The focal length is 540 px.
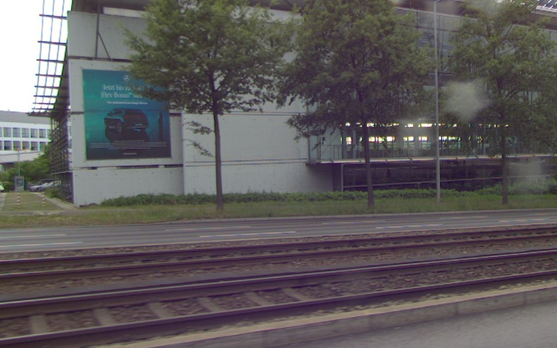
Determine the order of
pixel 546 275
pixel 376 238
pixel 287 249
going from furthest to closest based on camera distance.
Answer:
pixel 376 238, pixel 287 249, pixel 546 275

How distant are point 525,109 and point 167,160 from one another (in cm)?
2496

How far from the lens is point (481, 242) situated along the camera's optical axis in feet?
38.8

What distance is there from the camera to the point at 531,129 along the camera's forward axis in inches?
1297

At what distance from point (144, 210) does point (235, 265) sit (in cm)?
1457

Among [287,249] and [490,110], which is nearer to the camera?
[287,249]

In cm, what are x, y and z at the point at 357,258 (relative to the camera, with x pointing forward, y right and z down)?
(977, 145, 148)

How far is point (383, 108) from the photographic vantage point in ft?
86.2

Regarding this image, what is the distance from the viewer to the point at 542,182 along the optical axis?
4362 cm

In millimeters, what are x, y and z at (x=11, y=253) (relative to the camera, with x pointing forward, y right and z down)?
(10177, -4859, 1393)

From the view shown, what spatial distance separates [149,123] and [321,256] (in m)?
31.3

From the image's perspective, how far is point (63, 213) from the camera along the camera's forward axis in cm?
2215

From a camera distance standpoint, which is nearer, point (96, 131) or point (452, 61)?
point (452, 61)

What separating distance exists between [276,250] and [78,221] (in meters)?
12.9

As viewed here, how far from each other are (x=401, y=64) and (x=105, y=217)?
14.3 meters

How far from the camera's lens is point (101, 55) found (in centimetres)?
3785

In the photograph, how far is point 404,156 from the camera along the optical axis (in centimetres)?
4575

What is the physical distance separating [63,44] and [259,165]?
1747 centimetres

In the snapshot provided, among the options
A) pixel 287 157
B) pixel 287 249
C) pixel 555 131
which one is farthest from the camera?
pixel 287 157

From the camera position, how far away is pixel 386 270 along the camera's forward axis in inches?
328

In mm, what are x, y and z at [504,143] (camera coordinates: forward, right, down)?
(30878, 13403, -1738)

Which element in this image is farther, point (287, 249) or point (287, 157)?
point (287, 157)

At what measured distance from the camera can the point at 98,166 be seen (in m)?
37.7
